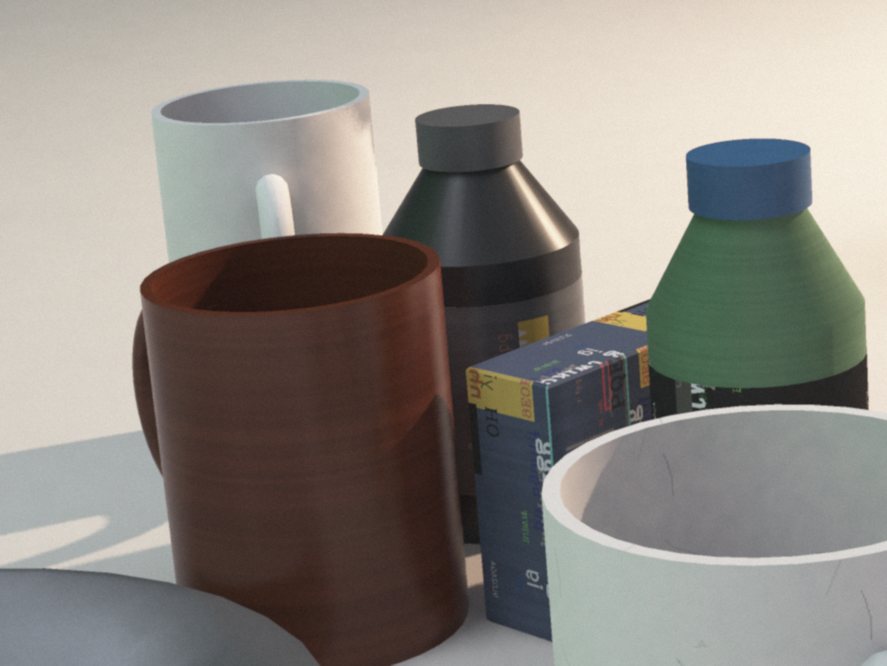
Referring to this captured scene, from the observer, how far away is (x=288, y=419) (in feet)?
1.89

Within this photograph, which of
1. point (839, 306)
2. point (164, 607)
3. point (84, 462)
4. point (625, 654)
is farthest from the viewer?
point (84, 462)

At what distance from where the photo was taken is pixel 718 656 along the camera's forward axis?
361mm

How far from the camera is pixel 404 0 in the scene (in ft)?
5.51

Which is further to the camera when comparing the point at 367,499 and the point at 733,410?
the point at 367,499

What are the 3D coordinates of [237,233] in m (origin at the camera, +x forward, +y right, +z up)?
(0.722, -0.063, 0.031)

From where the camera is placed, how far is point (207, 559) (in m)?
0.60

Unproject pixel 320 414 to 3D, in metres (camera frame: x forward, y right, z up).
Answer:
(0.576, -0.030, -0.020)

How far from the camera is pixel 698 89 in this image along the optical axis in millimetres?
1282

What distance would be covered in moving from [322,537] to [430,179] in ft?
0.41

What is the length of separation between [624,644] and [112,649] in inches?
9.75

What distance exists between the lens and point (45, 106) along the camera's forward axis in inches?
54.93

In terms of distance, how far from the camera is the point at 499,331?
65.5cm

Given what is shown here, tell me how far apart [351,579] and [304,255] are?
99mm

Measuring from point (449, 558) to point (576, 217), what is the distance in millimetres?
439

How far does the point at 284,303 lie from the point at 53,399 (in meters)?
0.22

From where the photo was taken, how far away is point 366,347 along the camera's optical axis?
22.66 inches

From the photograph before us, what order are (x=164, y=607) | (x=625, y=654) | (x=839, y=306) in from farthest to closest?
(x=164, y=607) > (x=839, y=306) > (x=625, y=654)

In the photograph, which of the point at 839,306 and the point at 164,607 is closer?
the point at 839,306

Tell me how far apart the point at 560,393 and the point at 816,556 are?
0.752 ft

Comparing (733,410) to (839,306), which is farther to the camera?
(839,306)

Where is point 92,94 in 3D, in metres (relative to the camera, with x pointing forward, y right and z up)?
(1.418, -0.213, 0.144)

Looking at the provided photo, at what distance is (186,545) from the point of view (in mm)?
603
